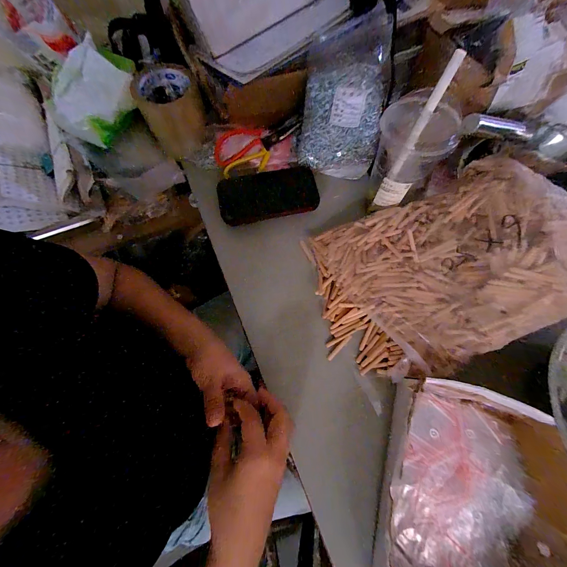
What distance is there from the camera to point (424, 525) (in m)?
0.282

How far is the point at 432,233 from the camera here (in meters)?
0.351

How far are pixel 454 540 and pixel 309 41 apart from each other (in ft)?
2.080

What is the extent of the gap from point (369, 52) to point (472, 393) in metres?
0.467

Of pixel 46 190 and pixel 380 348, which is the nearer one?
pixel 380 348

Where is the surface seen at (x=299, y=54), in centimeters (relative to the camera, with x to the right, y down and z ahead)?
(2.2, -31.8, 34.8)

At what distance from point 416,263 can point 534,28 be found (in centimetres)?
31.4

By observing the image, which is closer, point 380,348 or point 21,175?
point 380,348

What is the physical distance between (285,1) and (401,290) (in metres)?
0.457

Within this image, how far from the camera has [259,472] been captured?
261 mm

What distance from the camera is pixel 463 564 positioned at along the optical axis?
275 mm

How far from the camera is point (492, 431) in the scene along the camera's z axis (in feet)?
1.043

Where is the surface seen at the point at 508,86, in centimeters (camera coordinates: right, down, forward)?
(31.4, -27.4, 35.0)

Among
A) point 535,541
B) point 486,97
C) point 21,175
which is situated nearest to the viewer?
point 535,541

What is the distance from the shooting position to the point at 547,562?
264mm

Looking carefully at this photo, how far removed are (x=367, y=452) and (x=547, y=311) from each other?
0.271 meters

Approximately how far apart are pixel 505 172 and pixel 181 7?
502mm

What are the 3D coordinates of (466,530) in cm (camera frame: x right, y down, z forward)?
(20.6, 27.7, 28.2)

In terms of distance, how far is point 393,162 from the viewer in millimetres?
360

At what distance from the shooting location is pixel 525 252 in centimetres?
29.5

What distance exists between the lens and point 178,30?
1.351ft

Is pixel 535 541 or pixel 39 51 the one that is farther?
pixel 39 51

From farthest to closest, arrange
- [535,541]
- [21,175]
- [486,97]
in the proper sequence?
[21,175]
[486,97]
[535,541]
